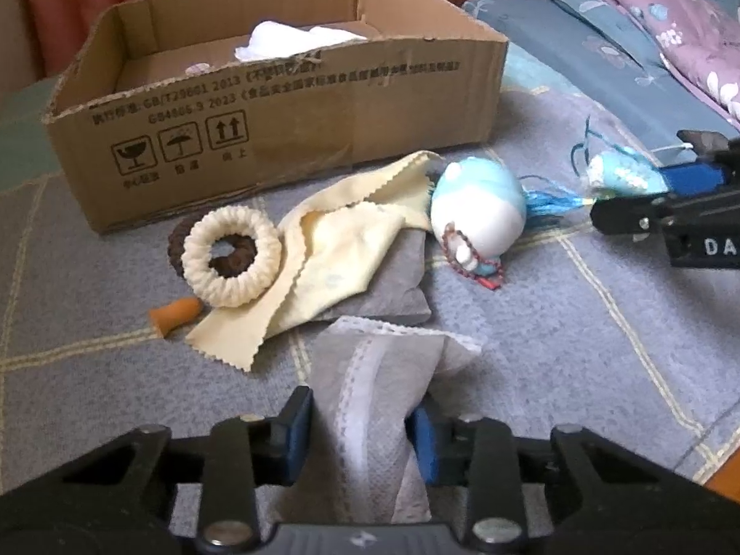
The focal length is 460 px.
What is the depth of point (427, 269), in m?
0.22
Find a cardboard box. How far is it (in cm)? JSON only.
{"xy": [150, 140], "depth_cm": 19.7}
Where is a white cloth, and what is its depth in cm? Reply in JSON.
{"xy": [273, 40], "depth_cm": 32.6}
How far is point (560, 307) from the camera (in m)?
0.21
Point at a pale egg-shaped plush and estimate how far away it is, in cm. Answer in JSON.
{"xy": [478, 196], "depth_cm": 19.5}
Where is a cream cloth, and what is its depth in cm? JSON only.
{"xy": [338, 234], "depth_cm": 19.8}
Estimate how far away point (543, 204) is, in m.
0.23
